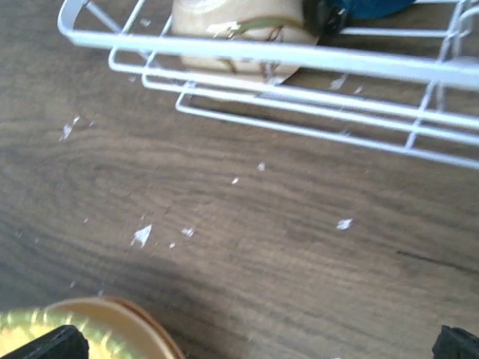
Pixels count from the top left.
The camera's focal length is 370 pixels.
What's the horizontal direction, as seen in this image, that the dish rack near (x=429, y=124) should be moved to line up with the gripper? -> left
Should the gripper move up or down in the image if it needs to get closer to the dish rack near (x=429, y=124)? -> up
